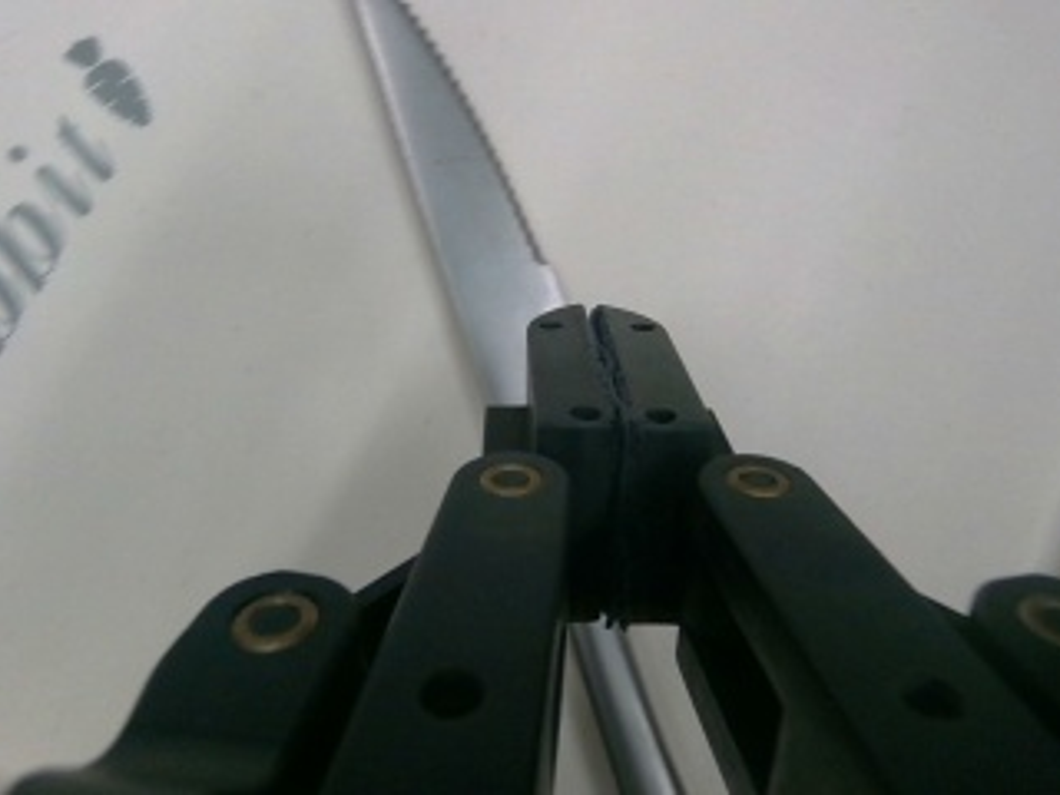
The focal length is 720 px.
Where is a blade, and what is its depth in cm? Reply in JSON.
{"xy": [501, 286], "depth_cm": 14.3}
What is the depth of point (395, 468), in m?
0.14
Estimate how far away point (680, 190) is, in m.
0.15
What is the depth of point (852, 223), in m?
0.16
